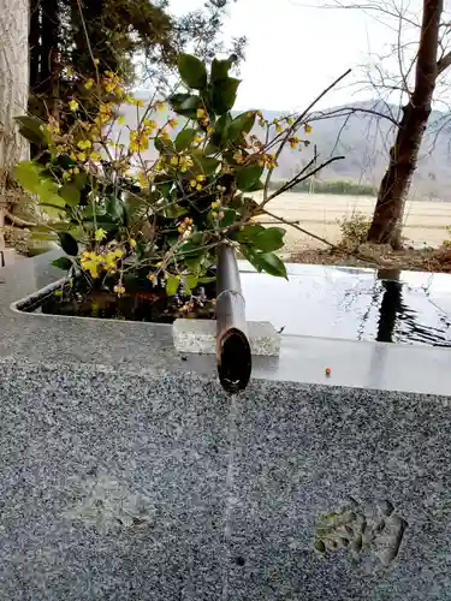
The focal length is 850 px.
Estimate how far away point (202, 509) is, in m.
1.58
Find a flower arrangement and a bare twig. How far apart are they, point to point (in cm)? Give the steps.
Flower arrangement: pixel (158, 182), depth ≈ 195.0 cm
Bare twig: pixel (295, 128), depth ≈ 177.6 cm
Offset across the image ≈ 31.5 cm
Depth offset = 195.0 − 177.6 = 17.4 cm
Distance = √(offset across the image² + depth offset²) = √(31.5² + 17.4²) = 36.0 cm
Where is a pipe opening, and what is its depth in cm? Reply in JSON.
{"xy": [233, 361], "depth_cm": 145.8}
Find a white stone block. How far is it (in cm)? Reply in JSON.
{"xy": [207, 337], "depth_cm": 159.3}
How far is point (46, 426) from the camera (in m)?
1.57
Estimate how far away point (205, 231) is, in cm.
189.0
